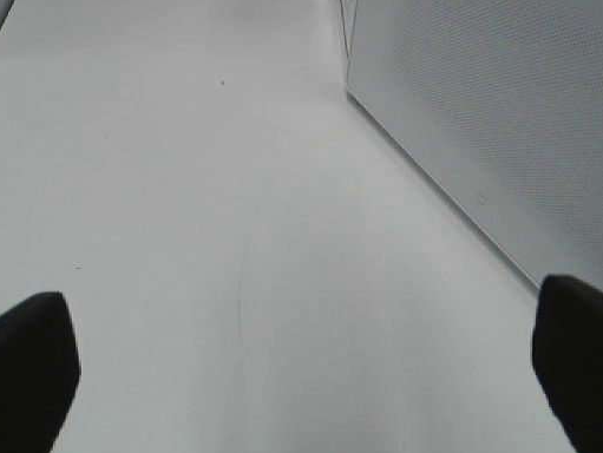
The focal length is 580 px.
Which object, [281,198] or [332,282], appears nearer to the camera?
[332,282]

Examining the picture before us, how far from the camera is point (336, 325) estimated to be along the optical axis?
1.324 feet

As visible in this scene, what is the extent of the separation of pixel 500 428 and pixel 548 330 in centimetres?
28.0

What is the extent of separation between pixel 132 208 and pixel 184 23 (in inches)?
9.75

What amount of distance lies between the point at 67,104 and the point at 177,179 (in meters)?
0.14

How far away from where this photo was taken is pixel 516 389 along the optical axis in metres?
0.38

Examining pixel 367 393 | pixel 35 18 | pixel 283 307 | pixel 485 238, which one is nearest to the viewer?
pixel 367 393

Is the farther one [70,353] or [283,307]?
[283,307]

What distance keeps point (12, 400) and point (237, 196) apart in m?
0.38

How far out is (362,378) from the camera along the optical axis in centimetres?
38.1

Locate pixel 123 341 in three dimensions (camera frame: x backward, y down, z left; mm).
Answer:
(-389, 76, 118)

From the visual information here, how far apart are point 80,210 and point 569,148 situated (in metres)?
0.34

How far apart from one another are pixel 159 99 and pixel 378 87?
0.20 meters

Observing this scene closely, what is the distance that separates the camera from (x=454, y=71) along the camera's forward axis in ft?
1.28

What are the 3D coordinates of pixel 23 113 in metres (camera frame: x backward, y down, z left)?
(-0.512, -0.098, 0.242)

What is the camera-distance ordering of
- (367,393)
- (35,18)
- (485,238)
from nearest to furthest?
(367,393), (485,238), (35,18)

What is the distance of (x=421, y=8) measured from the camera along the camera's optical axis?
0.40 meters

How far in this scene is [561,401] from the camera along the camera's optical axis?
11.5cm

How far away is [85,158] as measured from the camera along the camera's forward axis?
484 mm

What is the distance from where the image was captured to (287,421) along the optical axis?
362 mm

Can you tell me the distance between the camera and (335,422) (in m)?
0.36

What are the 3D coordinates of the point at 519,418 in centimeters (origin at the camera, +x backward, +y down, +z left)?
(-37.1, 12.1, -13.8)
